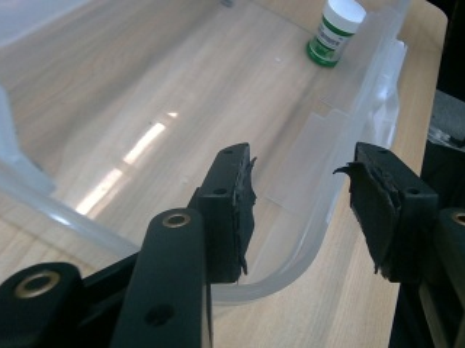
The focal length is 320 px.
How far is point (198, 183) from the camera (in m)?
0.22
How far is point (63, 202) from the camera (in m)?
0.19
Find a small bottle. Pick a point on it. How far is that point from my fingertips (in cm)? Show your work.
Where the fingertips would meet: at (307, 179), depth: about 11.2 cm
Small bottle: at (343, 29), depth: about 29.0 cm
Ahead = object depth - fingertip depth = 29.0 - 11.2 = 17.8 cm
Right of the fingertips: about 5.0 cm
Down from the fingertips: about -13.6 cm
Straight-line distance = sqrt(ahead^2 + right^2 + down^2) = sqrt(17.8^2 + 5.0^2 + (-13.6)^2) = 23.0 cm
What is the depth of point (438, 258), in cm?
7.6
